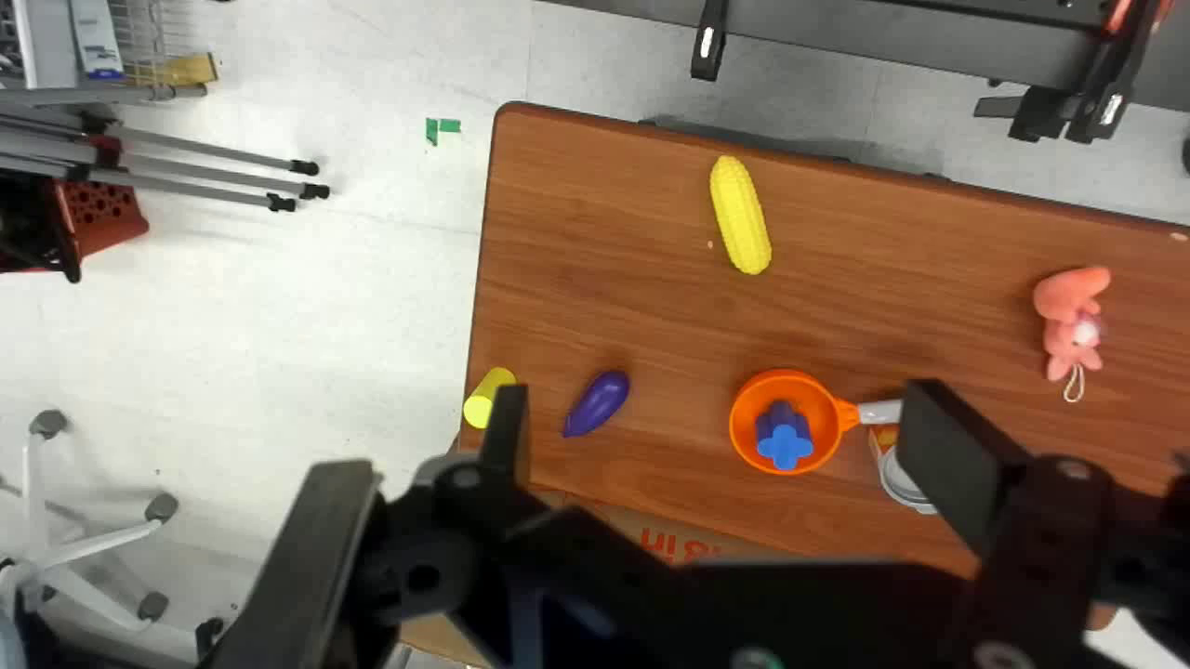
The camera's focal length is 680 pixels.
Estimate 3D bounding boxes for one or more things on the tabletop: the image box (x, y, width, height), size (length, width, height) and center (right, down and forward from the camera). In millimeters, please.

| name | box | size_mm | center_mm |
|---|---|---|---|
| pink plush toy | [1034, 267, 77, 115] | [89, 46, 24] | [358, -6, 515] |
| yellow toy corn | [710, 156, 62, 119] | [90, 33, 27] | [114, -94, 536] |
| purple toy eggplant | [562, 371, 67, 67] | [82, 32, 30] | [1, 62, 620] |

